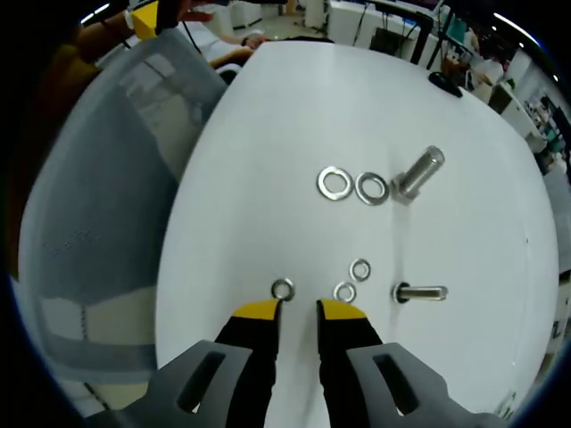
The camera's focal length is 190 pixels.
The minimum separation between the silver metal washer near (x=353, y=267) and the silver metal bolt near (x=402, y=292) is 3 centimetres.
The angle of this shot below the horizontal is 69 deg.
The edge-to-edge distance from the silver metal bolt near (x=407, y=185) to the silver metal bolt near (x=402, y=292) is 7 centimetres.
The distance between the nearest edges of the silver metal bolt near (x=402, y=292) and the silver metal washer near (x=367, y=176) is 8 centimetres.
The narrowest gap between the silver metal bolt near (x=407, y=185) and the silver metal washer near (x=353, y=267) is 7 centimetres.
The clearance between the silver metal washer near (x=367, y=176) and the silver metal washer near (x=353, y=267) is 5 centimetres.
